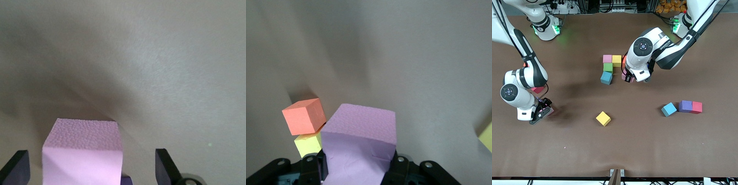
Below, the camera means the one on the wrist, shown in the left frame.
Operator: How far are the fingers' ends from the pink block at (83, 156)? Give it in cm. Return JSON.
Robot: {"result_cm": 0.8}
